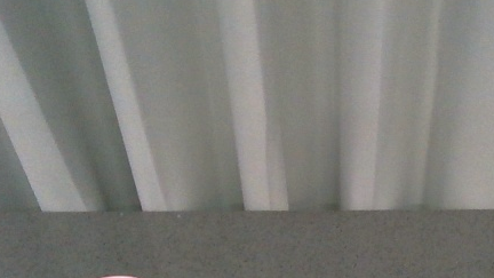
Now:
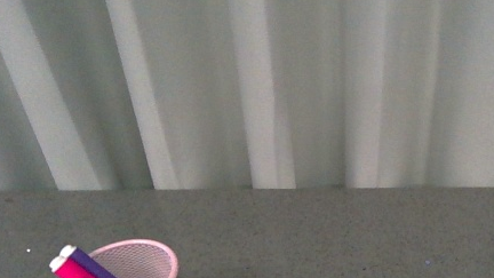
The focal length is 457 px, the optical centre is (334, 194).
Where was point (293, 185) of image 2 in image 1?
[286, 207]
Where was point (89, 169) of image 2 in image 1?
[73, 190]
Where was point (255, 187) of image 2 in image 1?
[247, 208]
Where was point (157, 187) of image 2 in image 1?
[144, 208]
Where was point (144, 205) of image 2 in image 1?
[130, 227]
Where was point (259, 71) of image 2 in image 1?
[250, 91]
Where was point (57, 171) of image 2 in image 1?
[40, 191]
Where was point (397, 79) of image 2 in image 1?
[394, 99]
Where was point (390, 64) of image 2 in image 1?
[387, 84]
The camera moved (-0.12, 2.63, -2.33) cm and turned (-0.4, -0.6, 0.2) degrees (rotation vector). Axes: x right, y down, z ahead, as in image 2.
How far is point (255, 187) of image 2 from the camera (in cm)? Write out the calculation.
Match in image 1: (247, 208)
Lens distortion: small
Without the rotation = (247, 208) rotated by (0.4, 0.6, -0.2) degrees = (252, 205)
Disparity in y = 205 - 187 = 18 px
Pixels from centre = 205 - 194 = 11 px
Depth = (focal length × move down - pixels from centre × move ahead) / disparity = (457 × 2.63 - 11 × (-2.33)) / 18 = (1201.91 - (-25.63)) / 18 = 1227.54 / 18 = 68.2 cm
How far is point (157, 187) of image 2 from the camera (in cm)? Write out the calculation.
Match in image 1: (144, 208)
Lens distortion: small
Without the rotation = (144, 208) rotated by (0.4, 0.6, -0.2) degrees = (150, 205)
Disparity in y = 205 - 187 = 18 px
Pixels from centre = 205 - 194 = 11 px
Depth = (focal length × move down - pixels from centre × move ahead) / disparity = (457 × 2.63 - 11 × (-2.33)) / 18 = (1201.91 - (-25.63)) / 18 = 1227.54 / 18 = 68.2 cm
